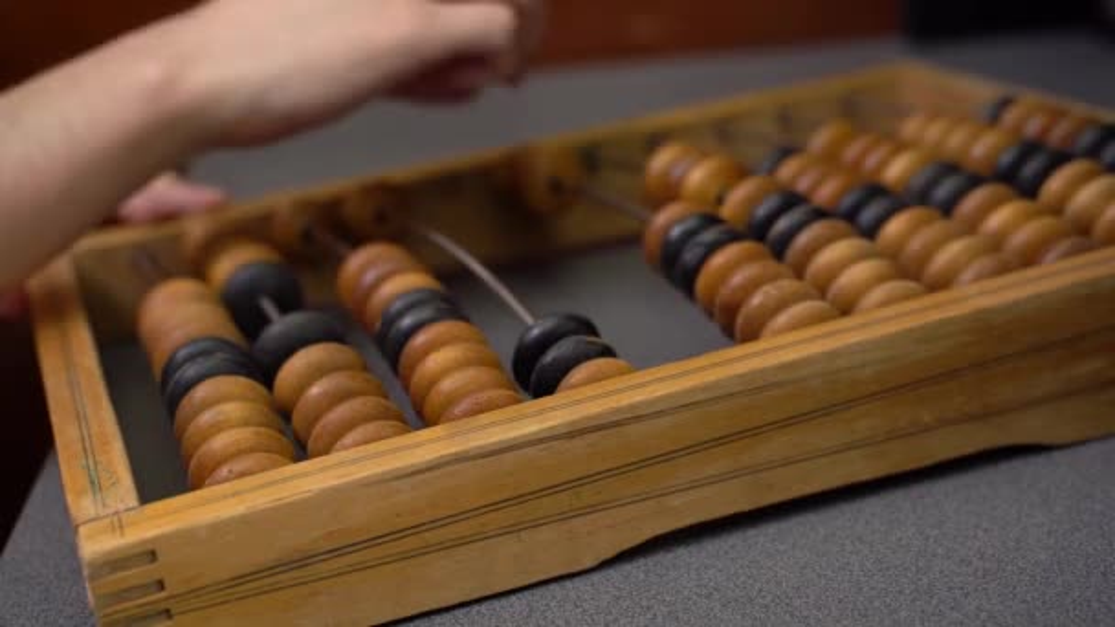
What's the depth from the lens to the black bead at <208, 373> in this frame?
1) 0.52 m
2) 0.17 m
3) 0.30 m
1)
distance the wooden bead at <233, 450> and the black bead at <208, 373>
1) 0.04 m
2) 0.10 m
1)
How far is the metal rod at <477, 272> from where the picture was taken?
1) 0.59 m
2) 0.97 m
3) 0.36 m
1)
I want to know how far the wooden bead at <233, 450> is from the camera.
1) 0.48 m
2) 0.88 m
1)
